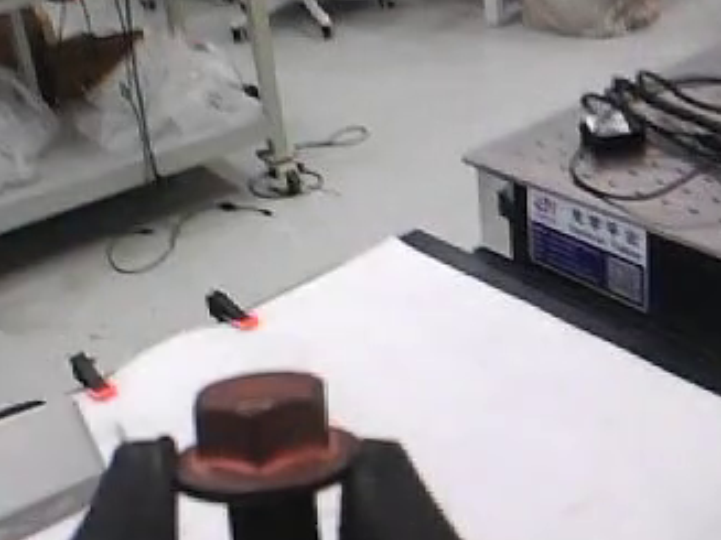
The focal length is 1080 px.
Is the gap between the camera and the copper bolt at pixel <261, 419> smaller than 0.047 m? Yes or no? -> No
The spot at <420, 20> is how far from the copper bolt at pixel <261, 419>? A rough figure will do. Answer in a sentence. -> The copper bolt at pixel <261, 419> and the spot at <420, 20> sit about 3.8 m from each other.
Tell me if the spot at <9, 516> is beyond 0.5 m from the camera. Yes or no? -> No
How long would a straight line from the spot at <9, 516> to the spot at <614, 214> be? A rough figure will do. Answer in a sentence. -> The distance of the spot at <9, 516> from the spot at <614, 214> is about 0.7 m.
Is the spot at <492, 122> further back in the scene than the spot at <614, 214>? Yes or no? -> Yes
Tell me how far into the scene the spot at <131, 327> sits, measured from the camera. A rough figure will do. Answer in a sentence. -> The depth of the spot at <131, 327> is 2.2 m.
